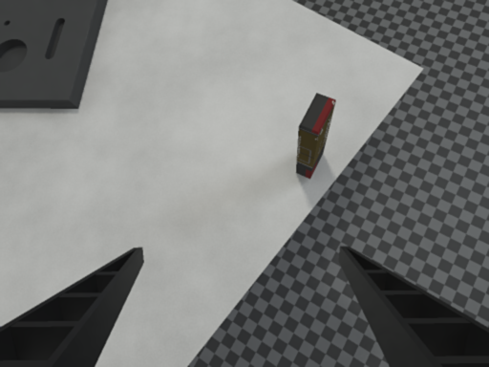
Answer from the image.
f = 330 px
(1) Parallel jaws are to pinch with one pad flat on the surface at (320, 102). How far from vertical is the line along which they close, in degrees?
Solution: Approximately 0°.
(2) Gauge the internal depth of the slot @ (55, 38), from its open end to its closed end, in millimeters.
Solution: Approximately 5 mm.
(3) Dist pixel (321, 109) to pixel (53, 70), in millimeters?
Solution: Approximately 208 mm.
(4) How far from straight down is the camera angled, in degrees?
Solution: Approximately 20°.
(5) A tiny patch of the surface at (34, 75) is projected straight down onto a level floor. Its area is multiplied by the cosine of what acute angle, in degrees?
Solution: Approximately 0°.
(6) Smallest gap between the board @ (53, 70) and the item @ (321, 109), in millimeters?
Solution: Approximately 168 mm.
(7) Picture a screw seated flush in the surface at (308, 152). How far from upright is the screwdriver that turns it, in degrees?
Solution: Approximately 90°.
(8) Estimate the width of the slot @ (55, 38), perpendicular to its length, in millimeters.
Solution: Approximately 8 mm.
